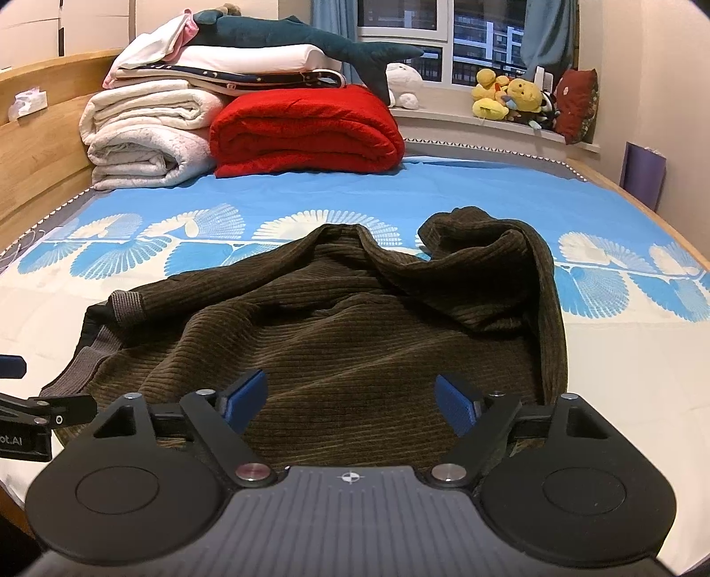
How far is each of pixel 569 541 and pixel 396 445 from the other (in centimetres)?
24.0

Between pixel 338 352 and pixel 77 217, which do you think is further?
pixel 77 217

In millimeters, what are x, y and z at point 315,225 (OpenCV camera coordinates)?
(-70, -140, 623)

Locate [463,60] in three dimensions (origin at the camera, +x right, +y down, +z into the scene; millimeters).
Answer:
(726, -1559, 1669)

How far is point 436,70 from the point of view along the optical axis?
5.751ft

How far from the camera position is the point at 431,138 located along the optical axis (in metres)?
1.265

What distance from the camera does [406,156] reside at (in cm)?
105.2

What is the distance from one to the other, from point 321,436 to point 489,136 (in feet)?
4.559

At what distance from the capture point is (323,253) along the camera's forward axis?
501mm

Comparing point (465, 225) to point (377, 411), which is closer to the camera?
point (377, 411)

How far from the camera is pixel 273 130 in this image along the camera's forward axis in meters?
0.810

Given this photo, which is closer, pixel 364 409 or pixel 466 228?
pixel 364 409

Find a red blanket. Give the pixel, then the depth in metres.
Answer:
[306, 129], 0.809 metres

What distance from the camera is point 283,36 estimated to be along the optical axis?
82.4 cm

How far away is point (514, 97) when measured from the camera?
1.151 m

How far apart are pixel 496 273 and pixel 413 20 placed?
85.53 inches

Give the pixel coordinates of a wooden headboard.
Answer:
(40, 147)

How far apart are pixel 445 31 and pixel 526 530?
2386 millimetres

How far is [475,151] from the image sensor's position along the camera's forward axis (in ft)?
3.895
